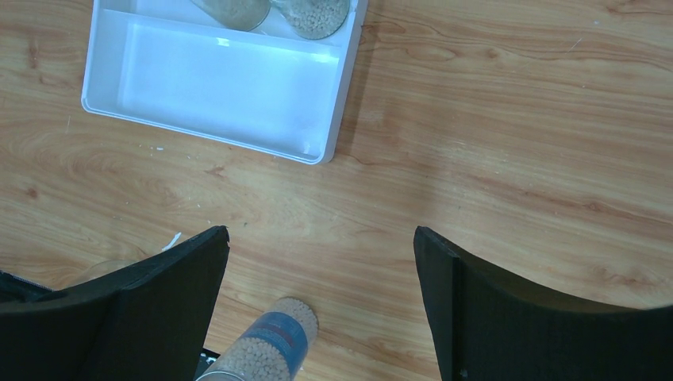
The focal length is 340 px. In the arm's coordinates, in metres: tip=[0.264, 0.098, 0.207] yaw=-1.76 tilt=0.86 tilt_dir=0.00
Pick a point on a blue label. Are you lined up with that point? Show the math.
Blue label: at (276, 329)
Where the gripper would land, going straight down: (369, 203)
Offset right in the image ≈ -0.072 m
Offset up in the image ≈ -0.104 m
Image right, in the arm's axes = (cos(yaw), sin(yaw)) = (cos(-1.76), sin(-1.76)) = (-0.188, -0.982)
Image up, in the arm's axes = (-sin(yaw), cos(yaw)) = (0.982, -0.188)
Move = offset right × image right + offset up × image up = -0.072 × (-0.188, -0.982) + (-0.104) × (0.982, -0.188) = (-0.089, 0.090) m
Goal = tip + move = (0.264, 0.098) + (-0.089, 0.090) = (0.175, 0.188) m
Distance to move = √((-0.089)² + 0.090²) = 0.127 m
Lined up (within 0.02 m)? 0.127 ≥ 0.02, so no
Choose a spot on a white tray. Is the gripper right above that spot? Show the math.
White tray: at (246, 89)
Where the gripper would land, going straight down: (369, 203)
Offset right in the image ≈ -0.127 m
Offset up in the image ≈ 0.117 m
Image right, in the arm's axes = (cos(yaw), sin(yaw)) = (cos(-1.76), sin(-1.76)) = (-0.188, -0.982)
Image up, in the arm's axes = (-sin(yaw), cos(yaw)) = (0.982, -0.188)
Move = offset right × image right + offset up × image up = -0.127 × (-0.188, -0.982) + 0.117 × (0.982, -0.188) = (0.139, 0.103) m
Goal = tip + move = (0.264, 0.098) + (0.139, 0.103) = (0.403, 0.201) m
Distance to move = √(0.139² + 0.103²) = 0.173 m
Lined up (within 0.02 m)? 0.173 ≥ 0.02, so no
